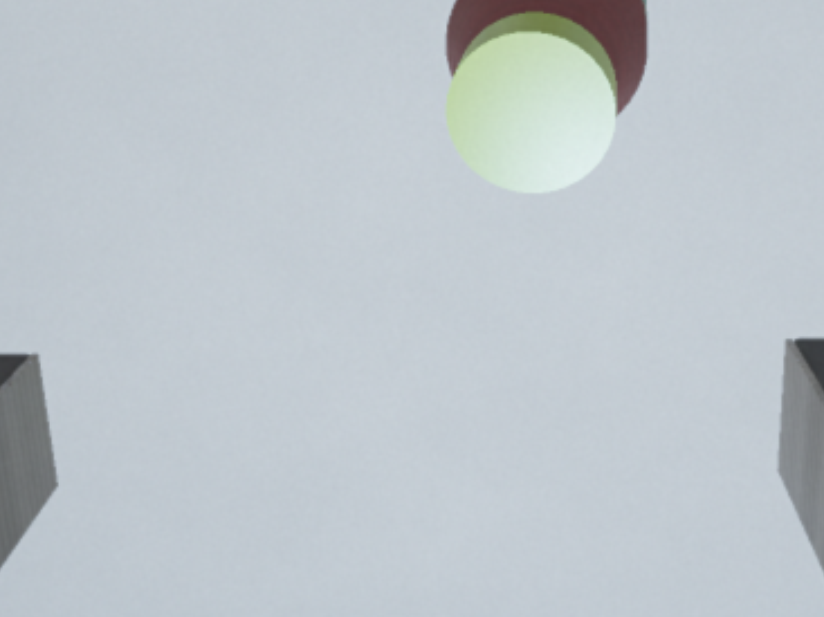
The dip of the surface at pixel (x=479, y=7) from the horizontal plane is 73°.
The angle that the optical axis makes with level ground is 59°.
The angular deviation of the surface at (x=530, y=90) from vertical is 90°.
